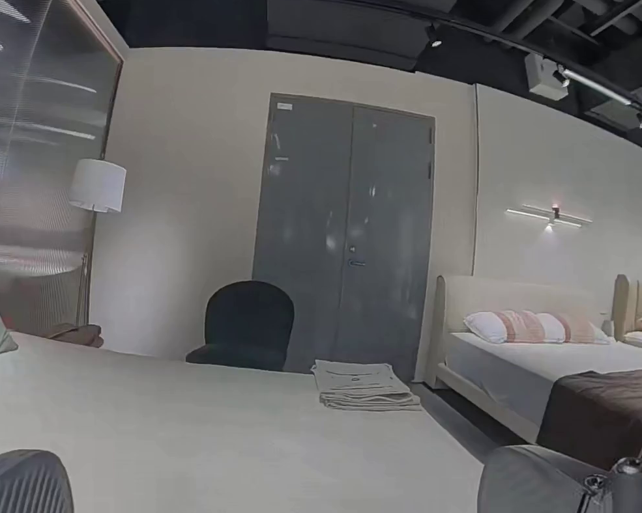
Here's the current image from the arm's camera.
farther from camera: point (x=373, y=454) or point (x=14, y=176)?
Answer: point (x=14, y=176)
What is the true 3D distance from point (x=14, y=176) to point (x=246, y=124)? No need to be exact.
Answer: 6 ft
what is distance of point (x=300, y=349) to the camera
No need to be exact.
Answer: 9 ft
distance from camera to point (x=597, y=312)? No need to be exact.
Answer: 10 ft
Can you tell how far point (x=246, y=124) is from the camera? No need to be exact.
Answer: 9 ft
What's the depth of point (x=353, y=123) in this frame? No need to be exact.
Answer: 10 ft
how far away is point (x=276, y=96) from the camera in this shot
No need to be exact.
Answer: 9 ft
